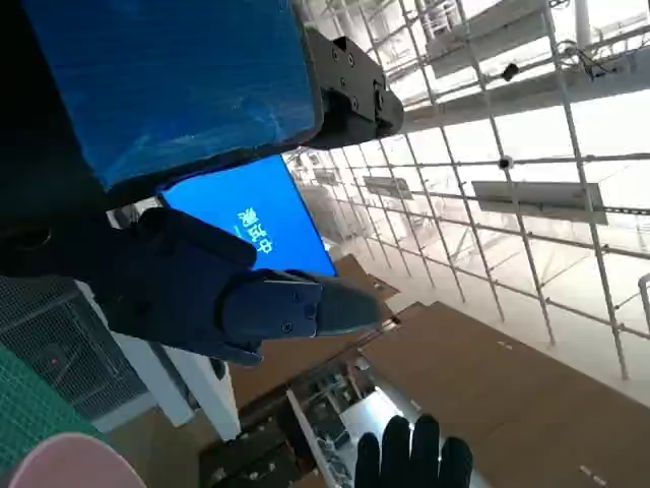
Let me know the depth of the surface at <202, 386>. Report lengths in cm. 104 cm, roughly.
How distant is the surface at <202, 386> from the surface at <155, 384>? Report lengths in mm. roughly 116 mm
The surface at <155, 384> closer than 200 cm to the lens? yes
